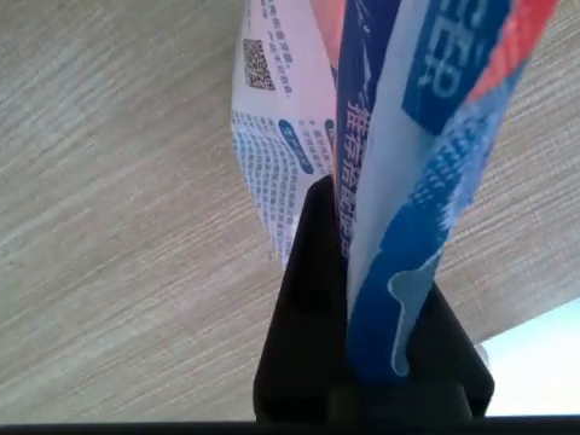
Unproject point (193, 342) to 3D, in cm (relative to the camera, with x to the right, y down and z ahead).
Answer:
(-5.4, 7.0, 22.5)

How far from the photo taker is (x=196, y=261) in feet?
0.680

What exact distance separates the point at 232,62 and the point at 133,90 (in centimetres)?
4.5

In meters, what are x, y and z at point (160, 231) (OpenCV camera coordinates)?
(-0.064, 0.007, 0.201)

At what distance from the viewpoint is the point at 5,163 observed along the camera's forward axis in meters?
0.193

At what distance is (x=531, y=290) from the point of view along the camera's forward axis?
22.6cm

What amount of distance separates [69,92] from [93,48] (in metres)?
0.023

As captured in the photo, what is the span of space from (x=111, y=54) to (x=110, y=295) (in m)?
0.122

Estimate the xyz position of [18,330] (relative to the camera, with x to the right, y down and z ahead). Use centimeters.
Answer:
(-15.2, 6.3, 22.8)

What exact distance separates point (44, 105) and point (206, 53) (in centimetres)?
7.8

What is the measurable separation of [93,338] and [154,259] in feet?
0.217

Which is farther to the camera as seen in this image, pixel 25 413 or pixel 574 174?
pixel 25 413

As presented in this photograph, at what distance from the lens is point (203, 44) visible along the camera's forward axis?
0.553ft

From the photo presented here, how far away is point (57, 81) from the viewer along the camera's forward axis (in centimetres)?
17.7

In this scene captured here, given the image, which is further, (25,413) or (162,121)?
(25,413)

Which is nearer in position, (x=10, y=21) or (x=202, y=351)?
(x=10, y=21)

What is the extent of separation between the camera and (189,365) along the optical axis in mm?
231

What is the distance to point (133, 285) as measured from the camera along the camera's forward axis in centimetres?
21.4

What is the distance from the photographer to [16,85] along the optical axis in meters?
0.178

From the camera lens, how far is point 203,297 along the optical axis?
215mm

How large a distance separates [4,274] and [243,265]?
12.8cm
